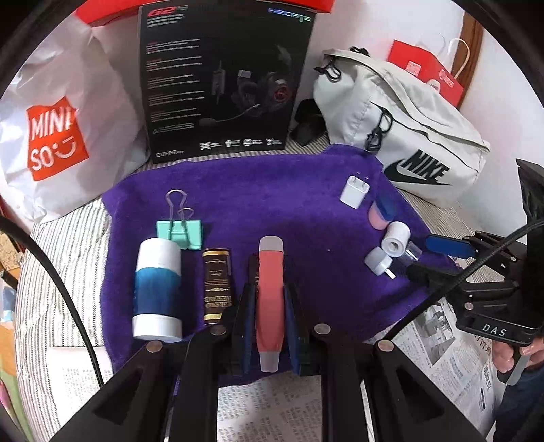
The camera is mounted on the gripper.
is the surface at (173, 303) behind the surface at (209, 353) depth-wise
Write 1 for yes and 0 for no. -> 1
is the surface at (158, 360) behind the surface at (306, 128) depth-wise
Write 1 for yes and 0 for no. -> 0
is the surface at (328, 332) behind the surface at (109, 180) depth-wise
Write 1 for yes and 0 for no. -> 0
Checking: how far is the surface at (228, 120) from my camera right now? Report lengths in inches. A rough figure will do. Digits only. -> 10
